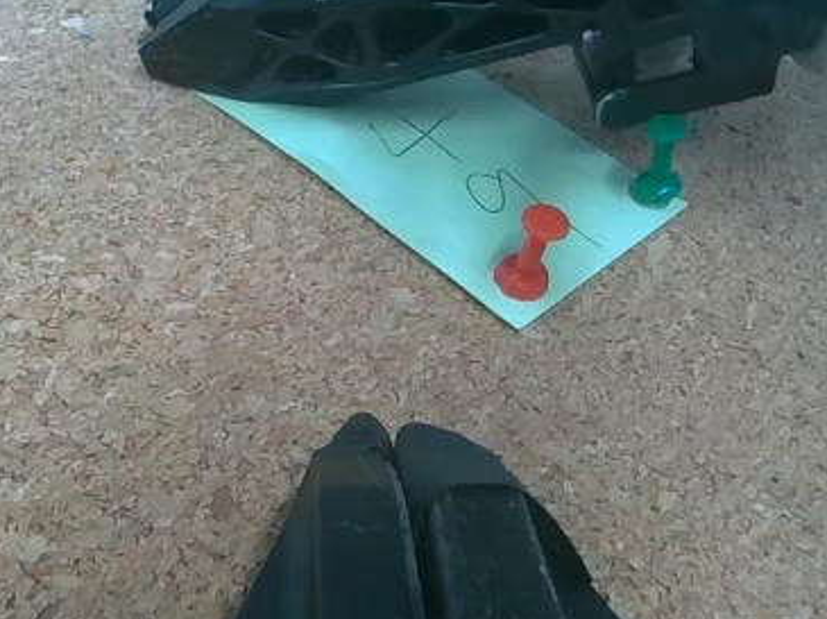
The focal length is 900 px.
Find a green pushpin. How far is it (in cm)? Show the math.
Location: (655, 162)
Edges: (653, 207), (664, 117)
Size in pixels = sqrt((664 - 653)**2 + (207 - 117)**2) = 91 px
Real size ~ 1.5 cm
Depth = focal length * real size / size in pixels = 900 * 1.5 / 91 = 14.8 cm
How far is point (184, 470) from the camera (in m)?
0.104
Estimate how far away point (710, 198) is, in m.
0.154
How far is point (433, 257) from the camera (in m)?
0.133
